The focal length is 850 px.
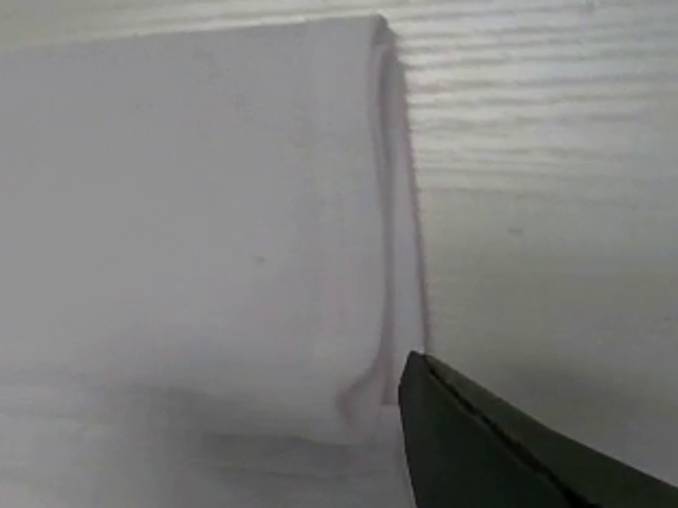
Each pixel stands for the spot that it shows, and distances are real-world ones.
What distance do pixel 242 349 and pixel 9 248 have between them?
0.243 ft

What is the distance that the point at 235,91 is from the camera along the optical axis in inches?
8.57

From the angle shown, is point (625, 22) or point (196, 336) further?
point (196, 336)

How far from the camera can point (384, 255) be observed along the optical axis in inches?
8.45

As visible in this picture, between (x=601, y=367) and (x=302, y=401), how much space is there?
73 millimetres

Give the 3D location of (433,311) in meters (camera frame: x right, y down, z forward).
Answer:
(0.023, 0.014, 0.214)

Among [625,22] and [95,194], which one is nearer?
[625,22]

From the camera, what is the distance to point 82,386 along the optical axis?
231 millimetres

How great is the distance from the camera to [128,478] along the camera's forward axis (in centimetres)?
23.1

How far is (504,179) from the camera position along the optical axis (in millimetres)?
210

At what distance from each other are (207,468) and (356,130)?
9.9cm

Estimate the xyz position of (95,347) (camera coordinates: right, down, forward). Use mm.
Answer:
(-68, 26, 229)

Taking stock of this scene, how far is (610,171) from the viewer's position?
0.206 metres

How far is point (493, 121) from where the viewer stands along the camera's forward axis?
0.209 metres

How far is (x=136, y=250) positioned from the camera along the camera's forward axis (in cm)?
22.5

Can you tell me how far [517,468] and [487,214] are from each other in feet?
0.386

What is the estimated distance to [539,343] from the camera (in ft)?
0.693

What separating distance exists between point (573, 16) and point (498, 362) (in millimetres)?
83

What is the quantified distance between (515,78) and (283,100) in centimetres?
5.6

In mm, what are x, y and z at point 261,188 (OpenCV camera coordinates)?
(-20, -17, 219)
